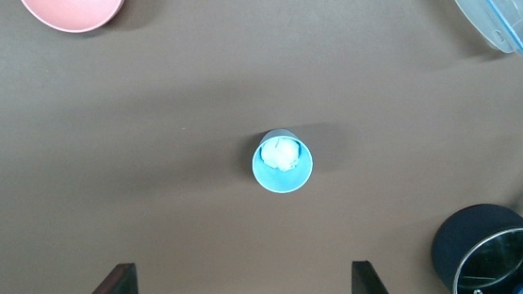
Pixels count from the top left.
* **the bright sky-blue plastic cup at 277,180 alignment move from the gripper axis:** Right 0.025 metres, down 0.045 metres.
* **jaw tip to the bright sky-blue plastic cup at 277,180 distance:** 0.349 metres.
